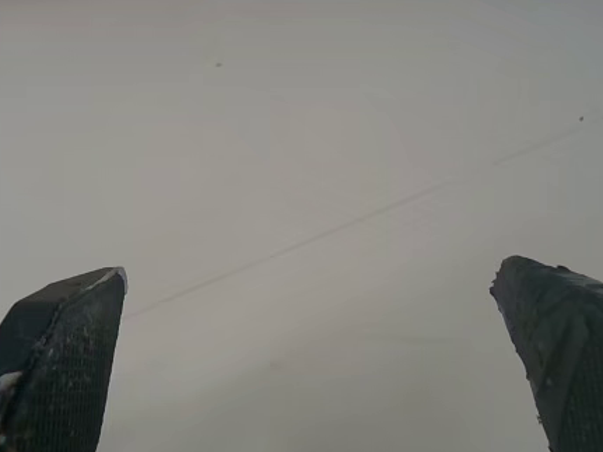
### Could you work out the distance between the spot at pixel (262, 3) and the spot at pixel (269, 385)? I need it in centimeters. Roughly is fine.
Approximately 29 centimeters.

### If I'm looking through this camera, how far away is the spot at pixel (329, 372)? I need it in centimeters. Roughly is fine.
Approximately 18 centimeters.

### What is the depth value of the spot at pixel (83, 434)? I need it in centimeters. Roughly is fine.
Approximately 8 centimeters.

### If you measured from the camera, would the spot at pixel (27, 364) or the spot at pixel (321, 367) be closer?
The spot at pixel (27, 364).

